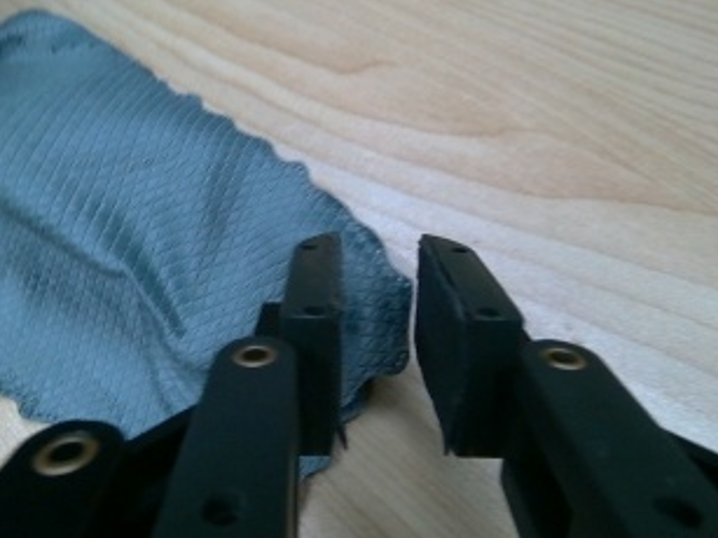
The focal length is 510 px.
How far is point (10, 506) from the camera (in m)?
0.05
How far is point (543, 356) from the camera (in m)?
0.07
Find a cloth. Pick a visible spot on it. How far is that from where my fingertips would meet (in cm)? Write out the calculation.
Where the fingertips would meet: pixel (378, 301), depth: about 11.2 cm
Cloth: pixel (83, 221), depth: about 13.3 cm
Forward = object depth - fingertip depth = 13.3 - 11.2 = 2.1 cm
Right of the fingertips: about -7.6 cm
Down from the fingertips: about -1.9 cm
Total distance = sqrt(forward^2 + right^2 + down^2) = sqrt(2.1^2 + (-7.6)^2 + (-1.9)^2) = 8.1 cm
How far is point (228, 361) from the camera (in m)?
0.07
